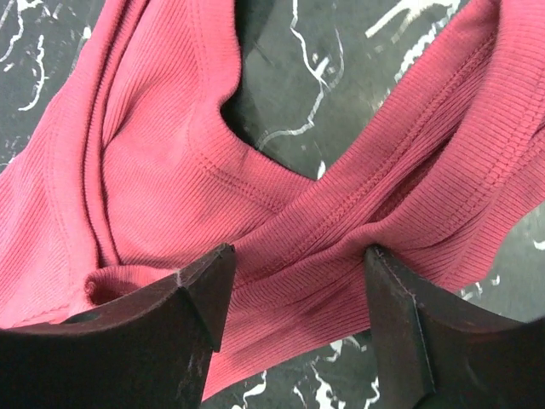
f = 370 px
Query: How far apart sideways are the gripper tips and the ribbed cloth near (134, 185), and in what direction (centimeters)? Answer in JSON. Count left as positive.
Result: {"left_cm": 7.5}
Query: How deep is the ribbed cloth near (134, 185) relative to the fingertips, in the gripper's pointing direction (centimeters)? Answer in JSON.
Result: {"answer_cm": 3.5}
